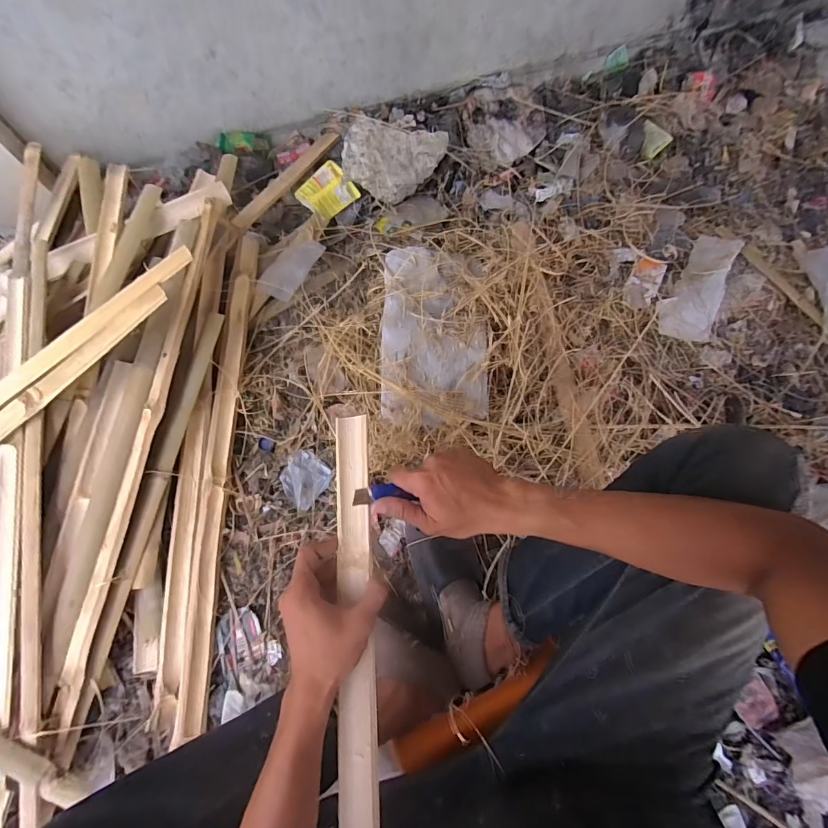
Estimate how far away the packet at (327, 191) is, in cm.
94.2
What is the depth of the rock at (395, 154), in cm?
92.8
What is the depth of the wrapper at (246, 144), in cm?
95.8
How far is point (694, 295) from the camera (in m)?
0.848
